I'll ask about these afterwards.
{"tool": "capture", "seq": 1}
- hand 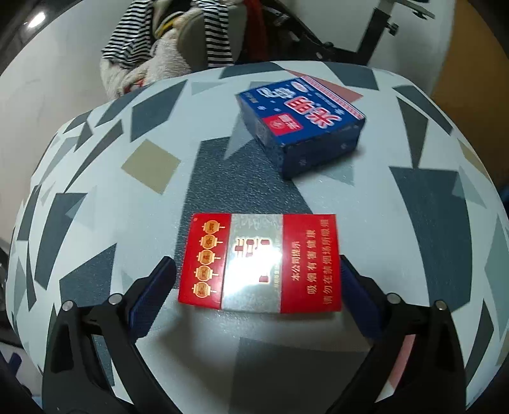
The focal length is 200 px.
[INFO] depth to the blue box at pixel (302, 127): 5 inches
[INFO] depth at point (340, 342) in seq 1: 4 inches
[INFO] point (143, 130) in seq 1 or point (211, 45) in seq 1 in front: point (143, 130) in seq 1
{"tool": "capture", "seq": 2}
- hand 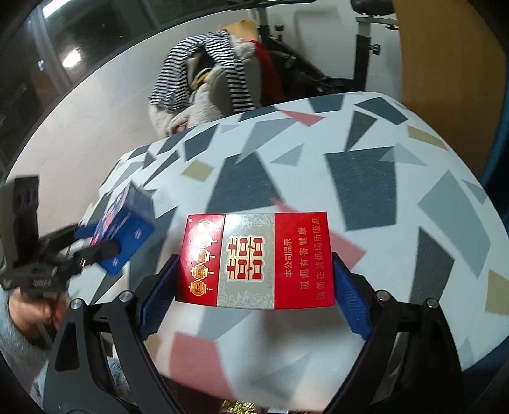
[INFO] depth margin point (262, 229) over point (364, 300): 2 inches
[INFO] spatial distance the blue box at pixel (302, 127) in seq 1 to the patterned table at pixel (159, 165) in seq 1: 6 inches
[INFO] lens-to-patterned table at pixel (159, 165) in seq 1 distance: 7 inches
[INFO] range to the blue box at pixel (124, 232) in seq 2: 6 inches
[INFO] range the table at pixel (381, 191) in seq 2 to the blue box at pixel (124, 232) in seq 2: 11 inches
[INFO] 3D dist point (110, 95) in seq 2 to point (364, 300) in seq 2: 52 inches
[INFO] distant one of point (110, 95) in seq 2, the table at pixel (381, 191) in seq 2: point (110, 95) in seq 2
